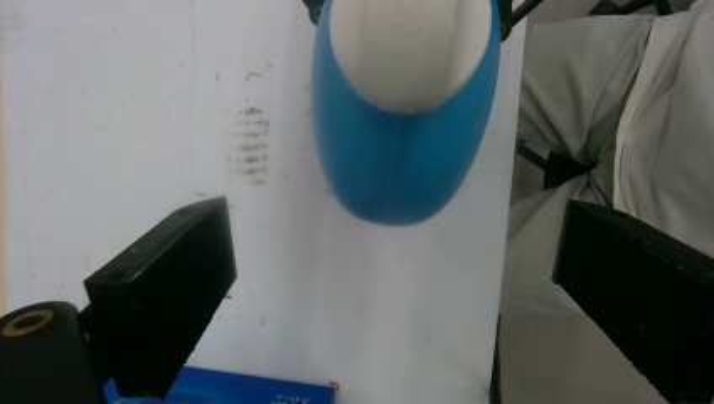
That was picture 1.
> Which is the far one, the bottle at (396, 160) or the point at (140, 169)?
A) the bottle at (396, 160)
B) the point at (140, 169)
B)
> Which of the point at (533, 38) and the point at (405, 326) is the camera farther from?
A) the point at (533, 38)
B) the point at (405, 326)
A)
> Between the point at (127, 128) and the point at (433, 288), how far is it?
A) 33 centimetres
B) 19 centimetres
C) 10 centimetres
A)
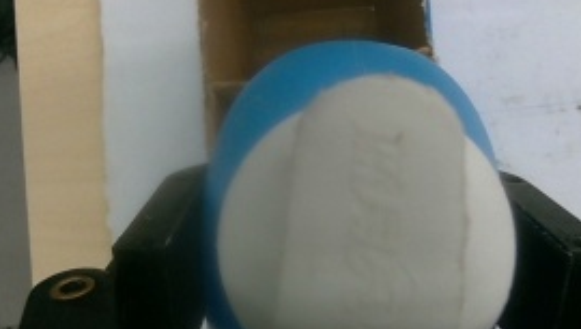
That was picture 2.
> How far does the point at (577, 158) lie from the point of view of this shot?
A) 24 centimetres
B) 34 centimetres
B)
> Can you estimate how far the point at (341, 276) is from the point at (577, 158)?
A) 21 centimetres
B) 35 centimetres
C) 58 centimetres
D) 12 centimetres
B)
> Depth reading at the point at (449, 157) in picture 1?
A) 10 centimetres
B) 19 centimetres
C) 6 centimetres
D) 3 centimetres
A)
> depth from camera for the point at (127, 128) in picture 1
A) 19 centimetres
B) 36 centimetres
B)
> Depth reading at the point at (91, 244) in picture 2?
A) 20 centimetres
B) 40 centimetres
B)
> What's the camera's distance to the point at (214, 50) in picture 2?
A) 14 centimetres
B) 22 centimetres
B)
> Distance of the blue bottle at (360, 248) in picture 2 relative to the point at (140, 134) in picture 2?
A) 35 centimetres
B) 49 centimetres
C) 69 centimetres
A)
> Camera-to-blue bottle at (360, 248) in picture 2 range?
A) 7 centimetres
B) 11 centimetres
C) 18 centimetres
A)
